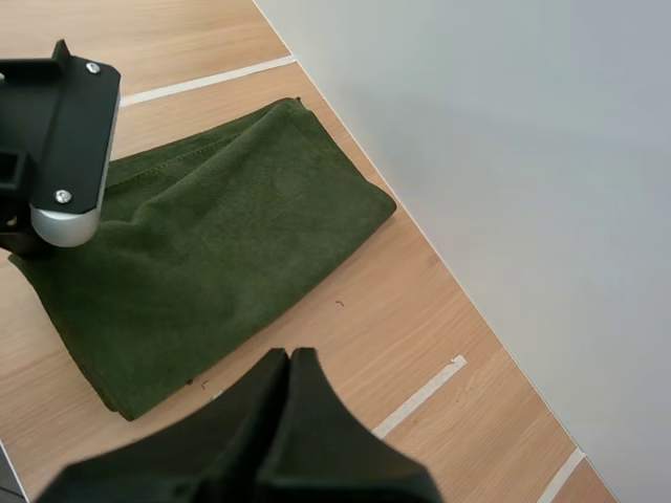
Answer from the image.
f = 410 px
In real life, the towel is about 35.5 centimeters long.
